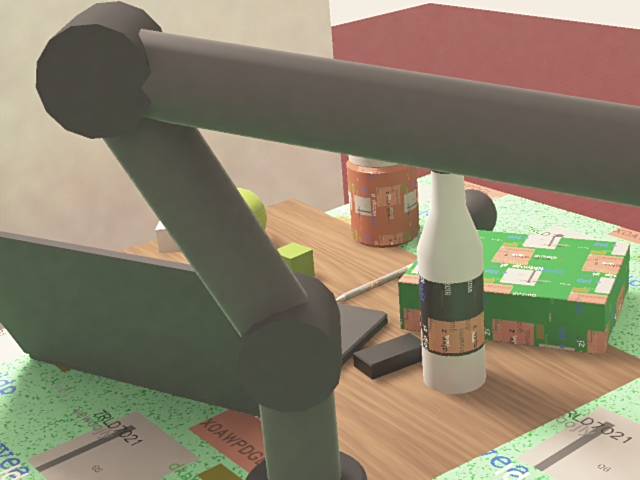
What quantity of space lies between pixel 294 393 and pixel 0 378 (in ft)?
1.520

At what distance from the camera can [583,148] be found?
60.1cm

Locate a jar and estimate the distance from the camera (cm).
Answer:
[382,202], 130.9 cm

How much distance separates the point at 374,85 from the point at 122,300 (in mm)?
391

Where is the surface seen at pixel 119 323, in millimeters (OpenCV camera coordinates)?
(-183, 76, 974)

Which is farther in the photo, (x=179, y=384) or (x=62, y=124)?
(x=179, y=384)

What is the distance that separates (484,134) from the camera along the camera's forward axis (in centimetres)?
61.6

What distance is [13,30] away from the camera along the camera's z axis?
137.3 centimetres

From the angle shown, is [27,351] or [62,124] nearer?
[62,124]

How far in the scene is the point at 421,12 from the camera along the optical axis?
697.2 centimetres

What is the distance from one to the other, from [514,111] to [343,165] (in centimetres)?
359.1

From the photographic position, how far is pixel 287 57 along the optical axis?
0.660 m

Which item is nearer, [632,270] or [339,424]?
[339,424]

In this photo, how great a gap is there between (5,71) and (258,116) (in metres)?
0.824

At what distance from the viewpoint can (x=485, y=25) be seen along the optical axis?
6.435 meters

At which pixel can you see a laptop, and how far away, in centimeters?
(133, 319), 95.5 centimeters

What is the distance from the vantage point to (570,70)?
17.336 feet

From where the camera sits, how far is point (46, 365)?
1.120m

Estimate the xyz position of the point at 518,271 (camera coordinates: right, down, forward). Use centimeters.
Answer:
(20.7, 3.3, 110.8)
